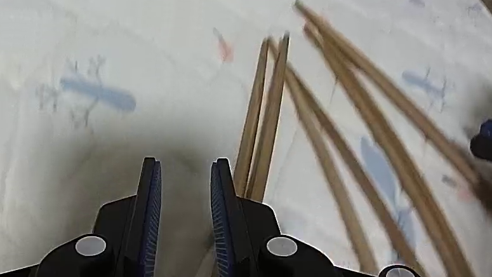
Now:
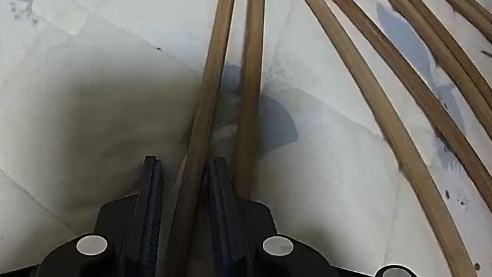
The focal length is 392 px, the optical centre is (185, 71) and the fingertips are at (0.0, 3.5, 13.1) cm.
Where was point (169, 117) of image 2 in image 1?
[195, 226]
